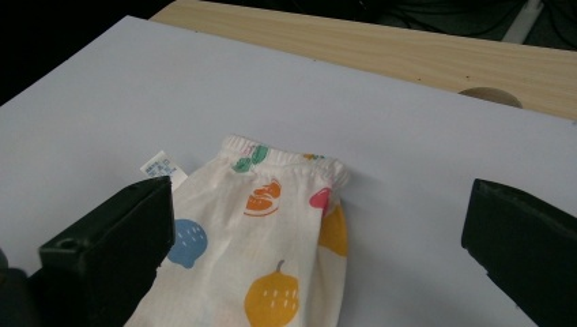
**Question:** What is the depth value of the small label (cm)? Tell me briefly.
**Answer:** About 21.9 centimeters from the camera.

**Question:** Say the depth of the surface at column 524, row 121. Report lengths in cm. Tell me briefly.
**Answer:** It's roughly 18.9 centimeters from the lens.

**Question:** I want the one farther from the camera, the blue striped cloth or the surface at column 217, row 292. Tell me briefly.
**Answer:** I don't see any blue striped cloth in this image.

